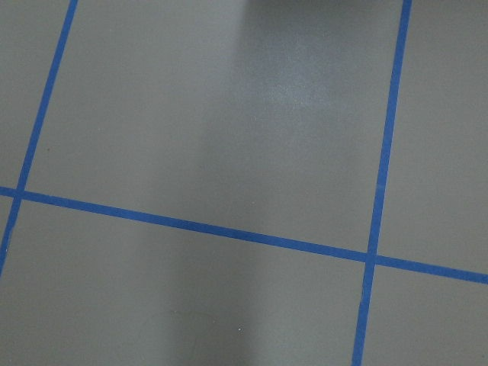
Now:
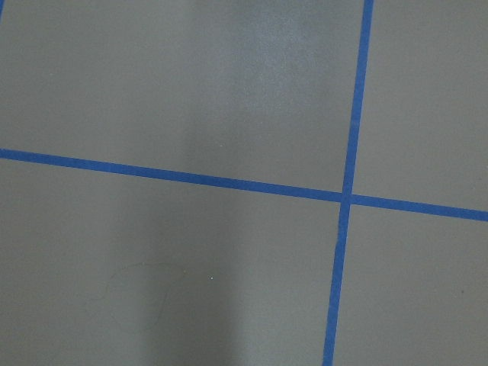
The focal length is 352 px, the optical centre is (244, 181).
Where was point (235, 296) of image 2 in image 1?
[260, 349]
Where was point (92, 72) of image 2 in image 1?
[137, 128]
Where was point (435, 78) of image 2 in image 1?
[458, 146]
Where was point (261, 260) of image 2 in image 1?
[287, 315]
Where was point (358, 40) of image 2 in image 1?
[385, 109]
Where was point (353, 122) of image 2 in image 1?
[379, 185]
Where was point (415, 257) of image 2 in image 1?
[437, 320]
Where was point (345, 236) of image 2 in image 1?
[369, 296]
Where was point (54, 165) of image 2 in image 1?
[97, 214]
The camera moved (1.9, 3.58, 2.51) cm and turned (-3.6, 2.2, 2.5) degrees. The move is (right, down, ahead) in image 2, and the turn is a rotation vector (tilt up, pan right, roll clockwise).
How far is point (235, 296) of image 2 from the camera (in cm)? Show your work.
Match in image 1: (260, 349)
Lens distortion: small
Without the rotation = (260, 349) rotated by (3.6, -2.2, -2.5) degrees = (253, 322)
Disparity in y = 322 - 296 = 26 px
Pixels from centre = 322 - 181 = 141 px
Depth = (focal length * move down - pixels from centre * move ahead) / disparity = (352 * 3.58 - 141 * 2.51) / 26 = (1260.16 - 353.91) / 26 = 906.25 / 26 = 34.9 cm
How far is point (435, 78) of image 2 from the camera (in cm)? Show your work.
Match in image 1: (458, 146)
Lens distortion: small
Without the rotation = (458, 146) rotated by (3.6, -2.2, -2.5) degrees = (440, 116)
Disparity in y = 116 - 78 = 38 px
Pixels from centre = 116 - 181 = -65 px
Depth = (focal length * move down - pixels from centre * move ahead) / disparity = (352 * 3.58 - (-65) * 2.51) / 38 = (1260.16 - (-163.15)) / 38 = 1423.31 / 38 = 37.5 cm
